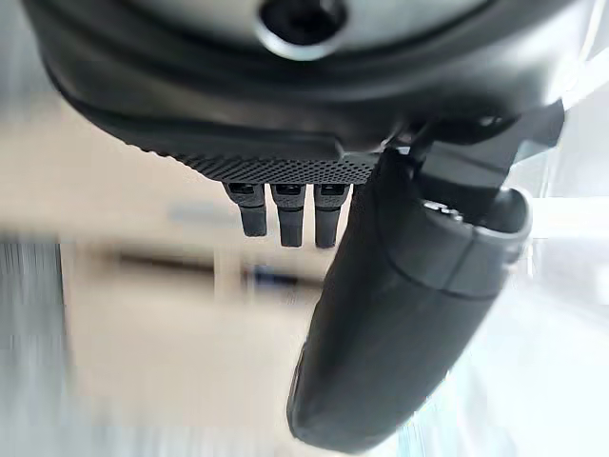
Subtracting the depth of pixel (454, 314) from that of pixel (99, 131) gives 23.4 inches.
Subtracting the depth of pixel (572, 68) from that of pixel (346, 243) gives 1.0 inches.
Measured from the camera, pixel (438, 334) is 2.6 inches away.
